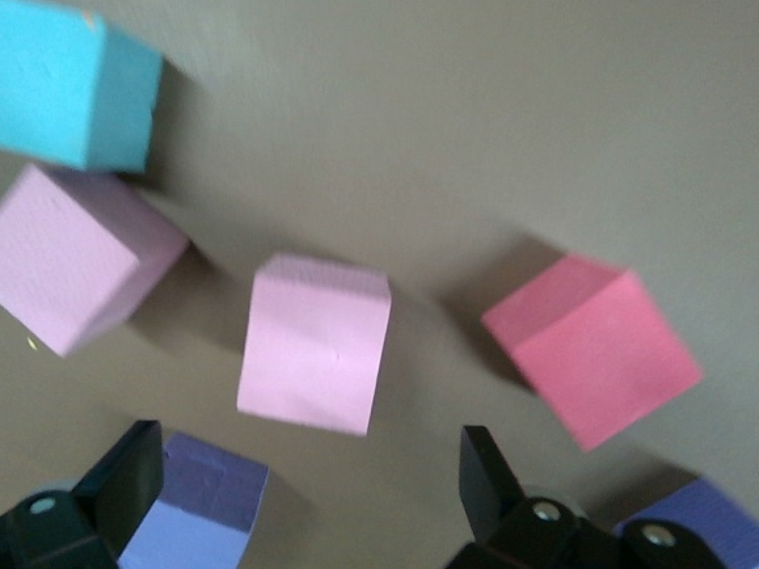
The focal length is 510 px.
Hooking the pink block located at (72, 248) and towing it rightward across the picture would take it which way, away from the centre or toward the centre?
Toward the centre.
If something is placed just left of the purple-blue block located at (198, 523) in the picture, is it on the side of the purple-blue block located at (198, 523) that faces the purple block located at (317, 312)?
No.
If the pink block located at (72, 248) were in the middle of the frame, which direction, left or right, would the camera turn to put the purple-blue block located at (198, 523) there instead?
Right.
